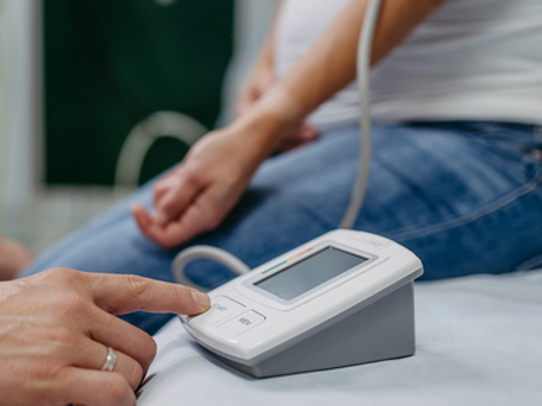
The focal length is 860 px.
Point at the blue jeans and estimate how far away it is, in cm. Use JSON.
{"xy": [404, 203], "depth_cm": 70.3}
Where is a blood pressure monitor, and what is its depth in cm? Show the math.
Pixel: (315, 309)
Edge pixels: (194, 336), (421, 272)
Span in the image = √((421 − 194)² + (336 − 272)²) = 236 px
Real span ≈ 13.8 cm
Distance = focal length × real span / span in the image = 860 × 13.8 / 236 = 50.3 cm
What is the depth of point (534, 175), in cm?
69.6
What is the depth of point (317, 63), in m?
0.697
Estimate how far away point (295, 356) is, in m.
0.498
